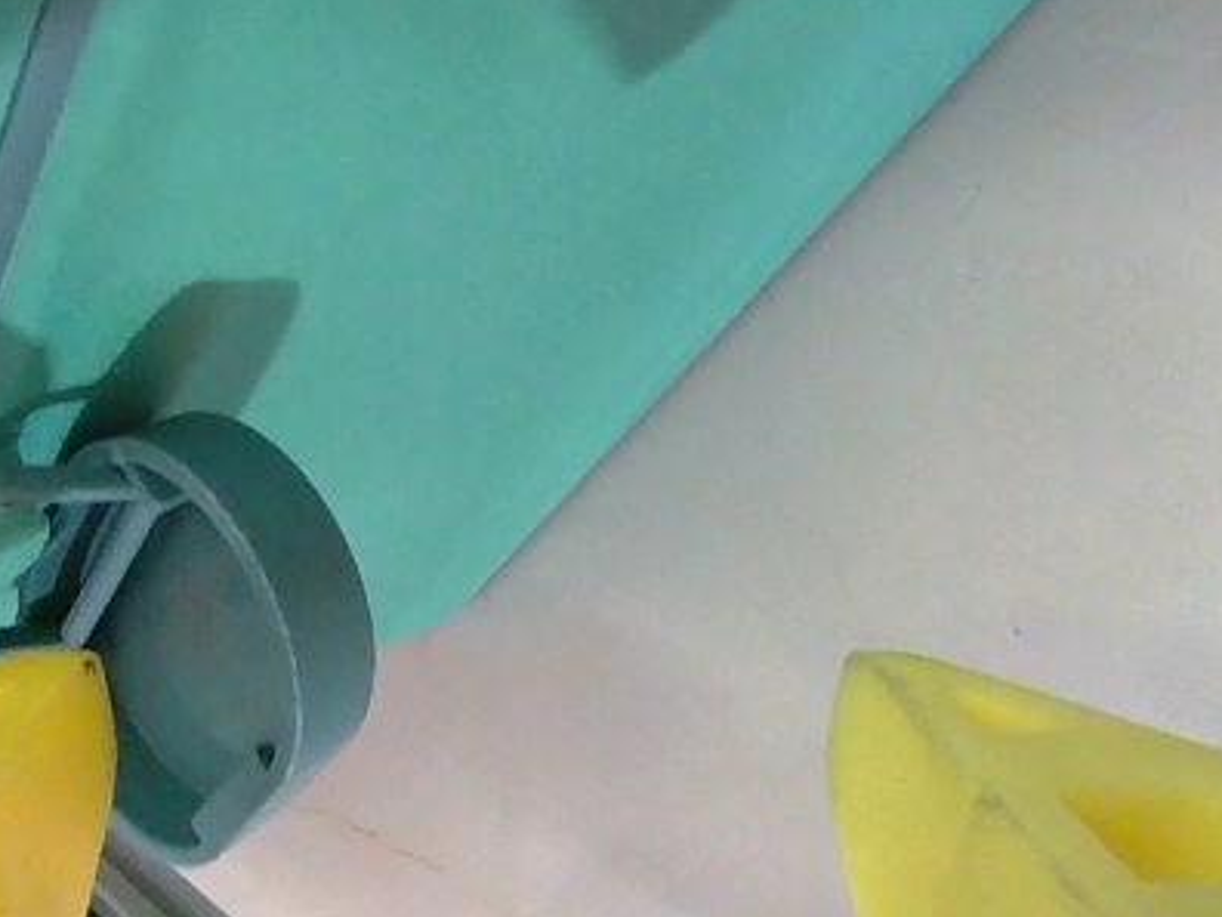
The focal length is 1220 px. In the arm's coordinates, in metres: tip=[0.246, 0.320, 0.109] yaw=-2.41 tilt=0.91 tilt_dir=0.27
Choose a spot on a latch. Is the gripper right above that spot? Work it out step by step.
Latch: pixel (202, 619)
Where the gripper would land: (1033, 491)
Offset right in the picture ≈ -0.025 m
Offset up in the picture ≈ 0.002 m
Picture right, in the arm's axes = (cos(yaw), sin(yaw)) = (cos(-2.41), sin(-2.41)) = (-0.744, -0.668)
Picture up, in the arm's axes = (-sin(yaw), cos(yaw)) = (0.668, -0.744)
Move = offset right × picture right + offset up × picture up = -0.025 × (-0.744, -0.668) + 0.002 × (0.668, -0.744) = (0.020, 0.015) m
Goal = tip + move = (0.246, 0.320) + (0.020, 0.015) = (0.266, 0.335) m
Length of the move = √(0.020² + 0.015²) = 0.025 m
Lined up (within 0.02 m)? 0.025 ≥ 0.02, so no
